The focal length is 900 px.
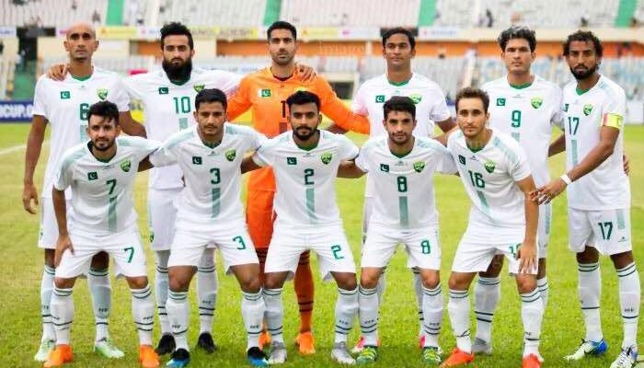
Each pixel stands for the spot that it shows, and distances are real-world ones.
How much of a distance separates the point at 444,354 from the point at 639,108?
30824 mm

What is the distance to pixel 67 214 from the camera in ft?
20.1

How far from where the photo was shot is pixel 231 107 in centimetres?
669

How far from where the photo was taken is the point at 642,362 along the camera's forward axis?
6012 millimetres

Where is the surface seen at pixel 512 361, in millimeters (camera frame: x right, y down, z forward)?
(1288, 1195, 6082)

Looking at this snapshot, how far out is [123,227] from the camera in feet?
19.8

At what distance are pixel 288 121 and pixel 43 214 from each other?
1.84m

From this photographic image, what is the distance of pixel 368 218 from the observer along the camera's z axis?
6488 millimetres

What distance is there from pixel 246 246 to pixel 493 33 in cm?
3785

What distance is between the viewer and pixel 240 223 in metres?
6.08

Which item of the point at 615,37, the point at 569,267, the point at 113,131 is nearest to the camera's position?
the point at 113,131

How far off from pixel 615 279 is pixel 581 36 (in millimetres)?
3727

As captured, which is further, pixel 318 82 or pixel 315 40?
pixel 315 40

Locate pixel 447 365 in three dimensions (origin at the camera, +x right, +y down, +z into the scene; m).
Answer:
(0.81, 1.18, 5.83)

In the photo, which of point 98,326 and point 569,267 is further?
point 569,267

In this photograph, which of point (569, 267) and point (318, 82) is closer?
point (318, 82)

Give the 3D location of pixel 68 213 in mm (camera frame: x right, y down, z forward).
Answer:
(-1734, 205, 6164)

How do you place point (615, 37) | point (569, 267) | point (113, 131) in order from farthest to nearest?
point (615, 37), point (569, 267), point (113, 131)

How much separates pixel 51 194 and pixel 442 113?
2.83 metres

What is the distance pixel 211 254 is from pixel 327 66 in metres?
34.0

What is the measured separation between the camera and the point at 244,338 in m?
6.72

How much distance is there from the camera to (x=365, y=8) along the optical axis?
1788 inches

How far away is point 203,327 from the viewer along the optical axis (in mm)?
6445
